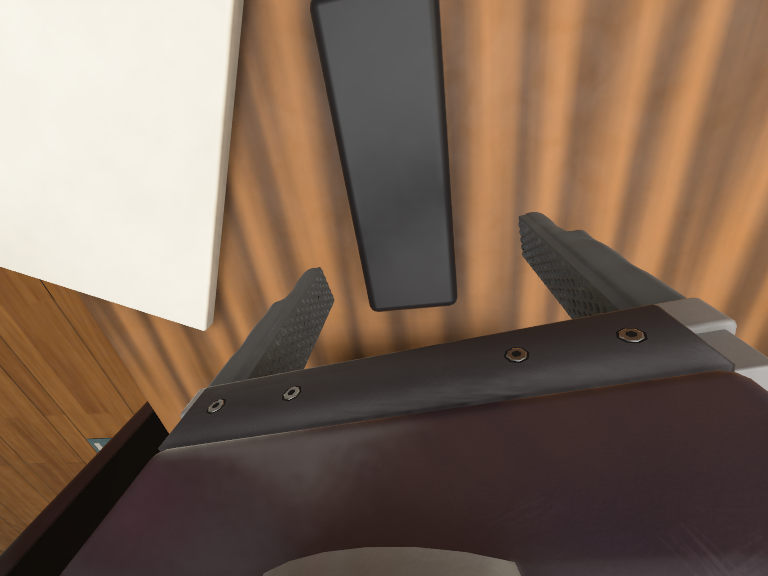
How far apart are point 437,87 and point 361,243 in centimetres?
10.5

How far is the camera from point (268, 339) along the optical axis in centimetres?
12.8

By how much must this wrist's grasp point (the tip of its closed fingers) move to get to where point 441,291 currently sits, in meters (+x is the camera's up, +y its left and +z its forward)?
(-0.017, -0.023, 0.058)

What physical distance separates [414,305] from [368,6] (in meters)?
0.18

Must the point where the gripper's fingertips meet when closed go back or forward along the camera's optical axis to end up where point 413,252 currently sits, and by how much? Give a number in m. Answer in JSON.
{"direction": "forward", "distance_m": 0.046}

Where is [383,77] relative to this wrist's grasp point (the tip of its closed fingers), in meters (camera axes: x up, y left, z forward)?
(0.104, 0.020, -0.001)

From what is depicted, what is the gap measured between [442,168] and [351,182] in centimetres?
5.9

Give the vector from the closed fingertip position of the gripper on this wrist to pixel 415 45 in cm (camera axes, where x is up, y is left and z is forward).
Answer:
(11.6, 0.2, -0.9)

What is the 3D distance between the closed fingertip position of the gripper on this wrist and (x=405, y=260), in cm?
4.9

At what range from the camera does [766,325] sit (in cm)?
24.8

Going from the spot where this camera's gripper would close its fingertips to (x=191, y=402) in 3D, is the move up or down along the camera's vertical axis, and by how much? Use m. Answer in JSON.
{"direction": "down", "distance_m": 0.050}

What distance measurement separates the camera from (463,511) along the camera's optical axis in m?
0.04

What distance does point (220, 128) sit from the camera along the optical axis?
8.03 inches

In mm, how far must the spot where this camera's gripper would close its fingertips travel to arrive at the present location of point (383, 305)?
76

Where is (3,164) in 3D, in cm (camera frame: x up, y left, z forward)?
(8.6, 26.5, 22.7)

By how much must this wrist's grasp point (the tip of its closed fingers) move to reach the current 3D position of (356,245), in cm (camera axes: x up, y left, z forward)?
(1.8, 4.0, 6.3)

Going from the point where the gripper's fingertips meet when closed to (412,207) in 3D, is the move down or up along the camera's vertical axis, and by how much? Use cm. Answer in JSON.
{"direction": "up", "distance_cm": 3.9}

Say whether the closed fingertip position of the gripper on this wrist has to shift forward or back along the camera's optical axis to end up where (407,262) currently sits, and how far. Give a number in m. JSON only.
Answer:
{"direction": "forward", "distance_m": 0.050}

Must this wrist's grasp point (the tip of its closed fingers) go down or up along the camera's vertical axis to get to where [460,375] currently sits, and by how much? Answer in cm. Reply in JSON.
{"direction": "down", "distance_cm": 3.2}

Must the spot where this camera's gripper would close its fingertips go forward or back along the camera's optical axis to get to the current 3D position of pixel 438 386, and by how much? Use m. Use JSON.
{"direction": "back", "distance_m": 0.120}
